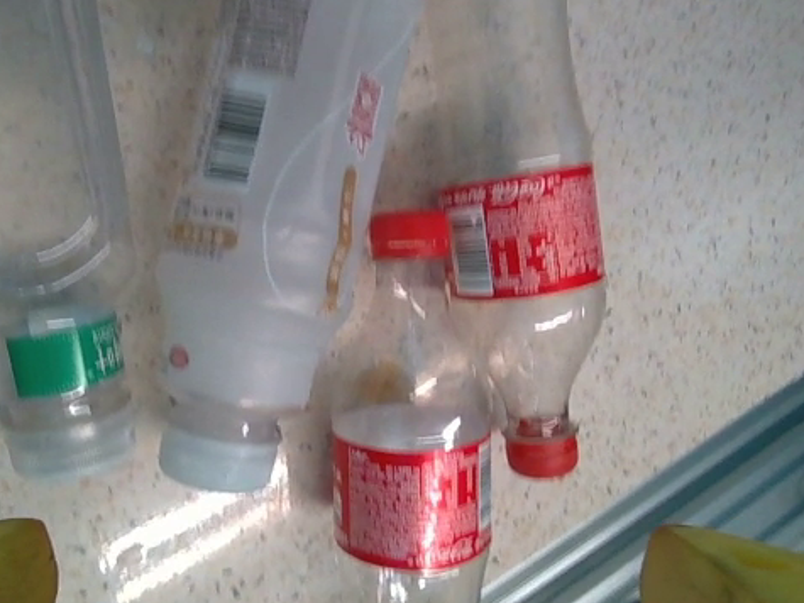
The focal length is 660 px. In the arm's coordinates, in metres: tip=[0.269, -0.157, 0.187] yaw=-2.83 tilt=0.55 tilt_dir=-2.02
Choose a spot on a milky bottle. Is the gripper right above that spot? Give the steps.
Milky bottle: pixel (288, 199)
Going straight down, the gripper lands at: (193, 395)
Error right in the picture ≈ 0.027 m
Error up in the picture ≈ 0.061 m
Picture right, in the arm's axes = (cos(yaw), sin(yaw)) = (cos(-2.83), sin(-2.83)) = (-0.952, -0.307)
Picture up, in the arm's axes = (-sin(yaw), cos(yaw)) = (0.307, -0.952)
Move = error right · picture right + error up · picture up = 0.027 · (-0.952, -0.307) + 0.061 · (0.307, -0.952) = (-0.007, -0.066) m
Goal = tip + move = (0.269, -0.157) + (-0.007, -0.066) = (0.262, -0.223) m
Length of the move = √((-0.007)² + (-0.066)²) = 0.066 m
Lined up (within 0.02 m)? 0.066 ≥ 0.02, so no
